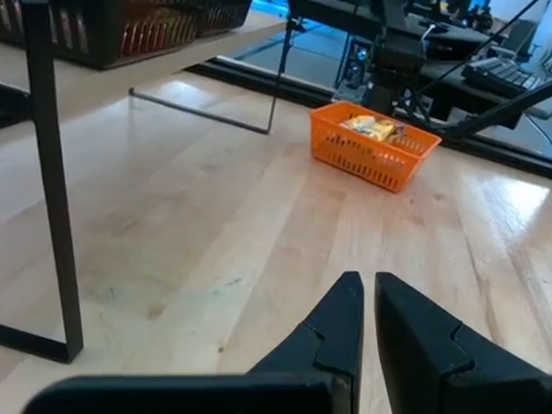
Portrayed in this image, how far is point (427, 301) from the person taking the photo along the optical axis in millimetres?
82

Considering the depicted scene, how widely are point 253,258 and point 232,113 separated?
34.1cm

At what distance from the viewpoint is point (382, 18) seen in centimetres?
69.4

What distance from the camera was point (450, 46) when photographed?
1136 millimetres

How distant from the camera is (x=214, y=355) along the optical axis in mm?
264

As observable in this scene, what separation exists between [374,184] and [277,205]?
6.04 inches

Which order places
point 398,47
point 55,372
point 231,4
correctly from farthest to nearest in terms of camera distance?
point 398,47 → point 231,4 → point 55,372

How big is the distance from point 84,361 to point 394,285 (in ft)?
0.72

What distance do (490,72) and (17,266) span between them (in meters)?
0.95

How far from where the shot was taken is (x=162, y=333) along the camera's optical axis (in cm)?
27.2

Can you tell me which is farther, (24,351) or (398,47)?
(398,47)

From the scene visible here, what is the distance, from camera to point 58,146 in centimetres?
18.2

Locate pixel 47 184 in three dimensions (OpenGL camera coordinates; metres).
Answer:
(-0.096, 0.010, -0.187)

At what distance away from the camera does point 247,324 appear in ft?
0.95

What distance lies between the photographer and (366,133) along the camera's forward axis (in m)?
0.53

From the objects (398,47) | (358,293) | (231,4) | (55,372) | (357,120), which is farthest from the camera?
(398,47)

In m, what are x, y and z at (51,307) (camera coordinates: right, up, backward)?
(-0.142, -0.064, -0.278)

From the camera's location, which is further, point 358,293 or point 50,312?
point 50,312

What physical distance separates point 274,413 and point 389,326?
0.180 ft

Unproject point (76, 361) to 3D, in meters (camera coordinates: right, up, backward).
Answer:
(-0.113, -0.088, -0.247)

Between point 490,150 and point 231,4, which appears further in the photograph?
point 490,150

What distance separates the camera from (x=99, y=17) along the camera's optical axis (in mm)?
189

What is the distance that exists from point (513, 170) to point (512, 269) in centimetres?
34.7
